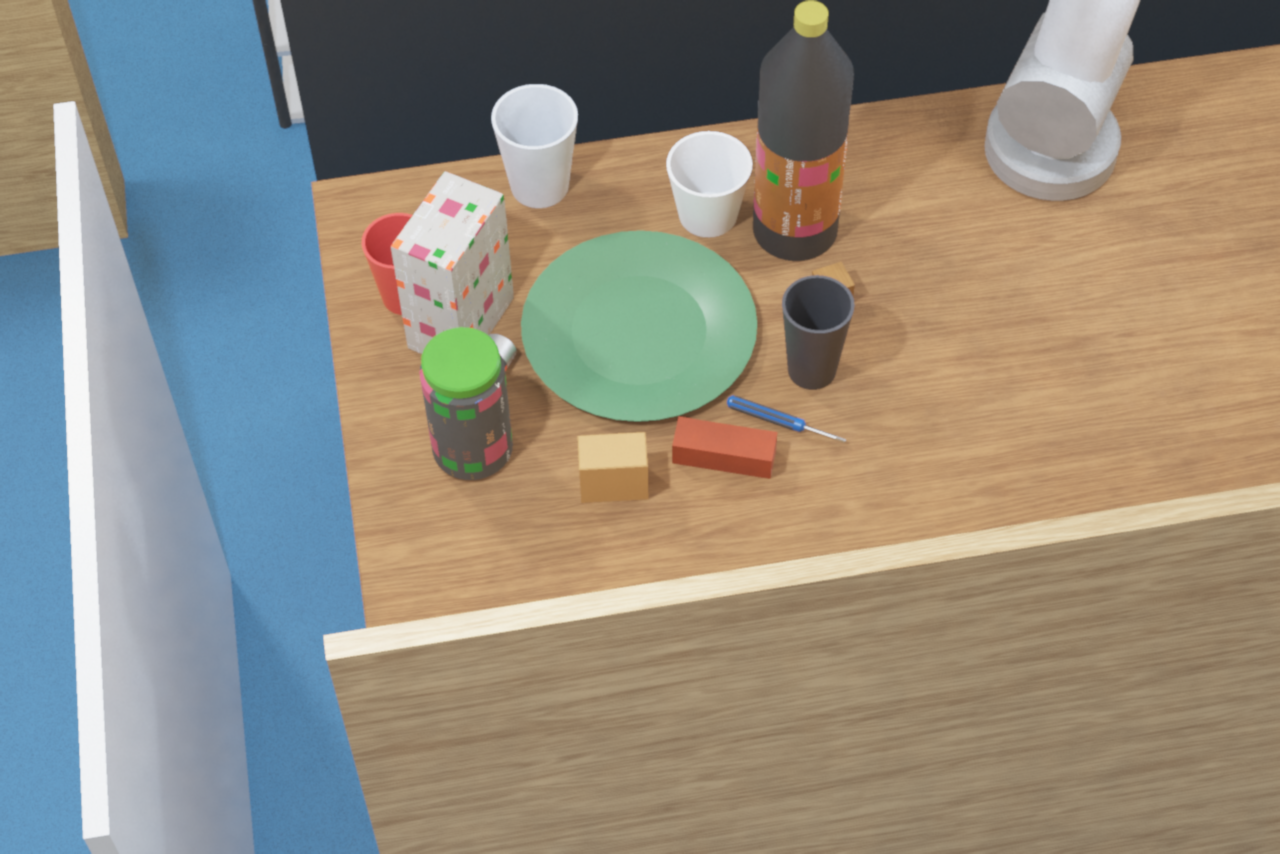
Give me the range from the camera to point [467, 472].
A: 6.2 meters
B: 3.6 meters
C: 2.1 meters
C
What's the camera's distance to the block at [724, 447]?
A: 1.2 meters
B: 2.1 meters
B
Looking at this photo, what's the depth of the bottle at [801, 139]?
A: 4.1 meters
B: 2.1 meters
B
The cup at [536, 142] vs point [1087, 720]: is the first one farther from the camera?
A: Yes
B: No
A
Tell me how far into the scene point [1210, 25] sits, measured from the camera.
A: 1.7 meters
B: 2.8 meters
B
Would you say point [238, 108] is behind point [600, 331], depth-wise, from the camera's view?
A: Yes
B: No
A
